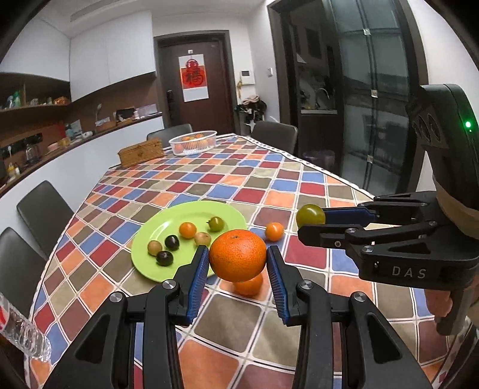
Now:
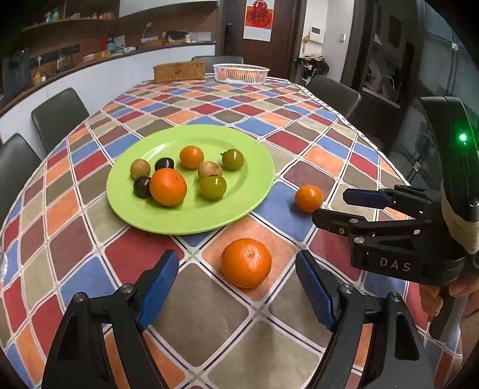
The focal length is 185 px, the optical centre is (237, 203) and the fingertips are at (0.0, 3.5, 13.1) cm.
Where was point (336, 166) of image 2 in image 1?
[289, 200]
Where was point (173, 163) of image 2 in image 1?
[177, 238]
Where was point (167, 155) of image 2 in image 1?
[170, 233]
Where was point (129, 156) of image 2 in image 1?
[140, 240]
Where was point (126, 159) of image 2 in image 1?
[139, 243]
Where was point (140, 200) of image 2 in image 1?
[166, 267]
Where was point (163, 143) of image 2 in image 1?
[161, 225]
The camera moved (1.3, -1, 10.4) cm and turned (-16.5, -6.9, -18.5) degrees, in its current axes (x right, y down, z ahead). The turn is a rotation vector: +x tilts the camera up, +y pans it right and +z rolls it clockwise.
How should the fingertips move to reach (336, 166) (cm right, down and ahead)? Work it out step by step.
Match in image 1: (289, 200)
Lens distortion: too large to triangulate
Depth ~ 28.4 cm
Right of the camera ~ 17.3 cm
Down from the camera ~ -6.4 cm
Offset = (right, down, depth) - fingertips = (17.3, -6.4, 28.4) - (0.0, 3.5, 13.1) = (17.3, -9.9, 15.3) cm
Would the fingertips close on that exact spot? no
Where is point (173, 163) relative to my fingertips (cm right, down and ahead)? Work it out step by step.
Match in image 1: (177, 238)
Lens distortion: small
With the camera's turn undone = (177, 238) rotated by (16.5, 6.9, 18.5) degrees = (201, 168)
Shift in x = 201 - 173 = 28 px
Pixels from centre = 201 - 237 = -36 px
Depth = (focal length * move right - pixels from centre * move ahead) / shift = (185 * 1.3 - (-36) * 10.4) / 28 = (240.5 - (-374.4)) / 28 = 614.9 / 28 = 22.0 cm
Right of the camera ~ -8.1 cm
Down from the camera ~ -5.0 cm
Offset = (right, down, depth) - fingertips = (-8.1, -5.0, 22.0) - (0.0, 3.5, 13.1) = (-8.1, -8.5, 8.9) cm
Would the fingertips close on that exact spot? no
